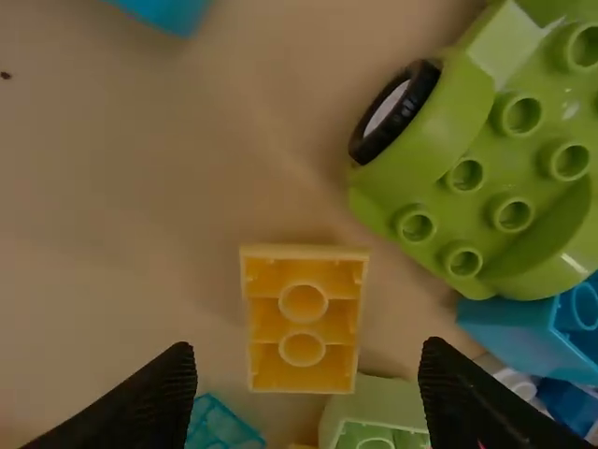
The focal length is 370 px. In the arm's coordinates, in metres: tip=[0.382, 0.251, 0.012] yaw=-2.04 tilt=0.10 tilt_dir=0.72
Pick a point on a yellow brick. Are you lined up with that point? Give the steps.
Yellow brick: at (303, 321)
Spot straight below the gripper: (311, 339)
Error right in the picture ≈ -0.003 m
Error up in the picture ≈ 0.005 m
Picture right, in the arm's axes = (cos(yaw), sin(yaw)) = (cos(-2.04), sin(-2.04)) = (-0.452, -0.892)
Picture up, in the arm's axes = (-sin(yaw), cos(yaw)) = (0.892, -0.452)
Move = error right · picture right + error up · picture up = -0.003 · (-0.452, -0.892) + 0.005 · (0.892, -0.452) = (0.006, 0.000) m
Goal = tip + move = (0.382, 0.251) + (0.006, 0.000) = (0.388, 0.251) m
Length of the move = √(0.006² + 0.000²) = 0.006 m
Lined up (within 0.02 m)? 0.006 < 0.02, so yes
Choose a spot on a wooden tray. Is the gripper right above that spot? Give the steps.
Wooden tray: at (121, 187)
Spot straight below the gripper: (311, 339)
Error right in the picture ≈ -0.059 m
Error up in the picture ≈ 0.036 m
Picture right, in the arm's axes = (cos(yaw), sin(yaw)) = (cos(-2.04), sin(-2.04)) = (-0.452, -0.892)
Picture up, in the arm's axes = (-sin(yaw), cos(yaw)) = (0.892, -0.452)
Move = error right · picture right + error up · picture up = -0.059 · (-0.452, -0.892) + 0.036 · (0.892, -0.452) = (0.059, 0.036) m
Goal = tip + move = (0.382, 0.251) + (0.059, 0.036) = (0.441, 0.287) m
Length of the move = √(0.059² + 0.036²) = 0.069 m
Lined up (within 0.02 m)? 0.069 ≥ 0.02, so no
